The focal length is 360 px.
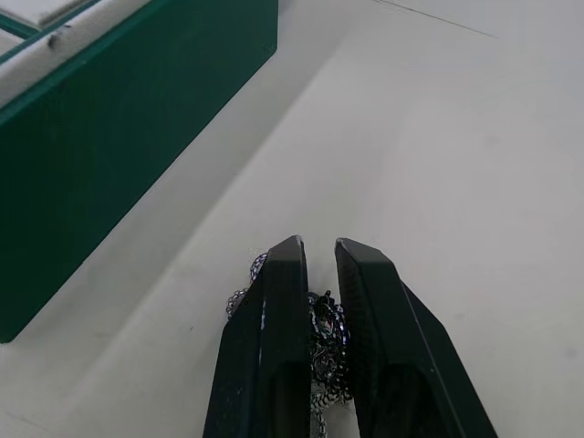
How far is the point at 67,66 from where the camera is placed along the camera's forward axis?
84 millimetres

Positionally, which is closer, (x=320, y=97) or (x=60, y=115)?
(x=60, y=115)

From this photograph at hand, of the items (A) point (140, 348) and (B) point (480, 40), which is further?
(B) point (480, 40)

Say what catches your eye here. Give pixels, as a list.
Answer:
- small chain [322,328]

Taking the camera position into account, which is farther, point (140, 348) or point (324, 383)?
point (140, 348)

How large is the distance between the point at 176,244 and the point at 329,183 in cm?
6.3

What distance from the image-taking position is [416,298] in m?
0.071

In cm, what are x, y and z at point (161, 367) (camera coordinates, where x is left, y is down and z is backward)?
(3.9, 4.5, -10.5)

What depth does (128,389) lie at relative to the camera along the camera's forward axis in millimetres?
101

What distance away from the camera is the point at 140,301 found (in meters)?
0.115

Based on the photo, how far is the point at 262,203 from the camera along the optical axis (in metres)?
0.138

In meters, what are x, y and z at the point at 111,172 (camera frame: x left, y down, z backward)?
(0.056, -0.014, -0.110)

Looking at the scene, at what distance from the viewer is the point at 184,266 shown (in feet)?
0.401

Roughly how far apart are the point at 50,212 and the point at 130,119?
0.035m

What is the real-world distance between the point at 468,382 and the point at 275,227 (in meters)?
0.085

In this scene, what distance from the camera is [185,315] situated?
11.4 centimetres

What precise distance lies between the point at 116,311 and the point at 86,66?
7.2cm

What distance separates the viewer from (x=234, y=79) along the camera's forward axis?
156 mm
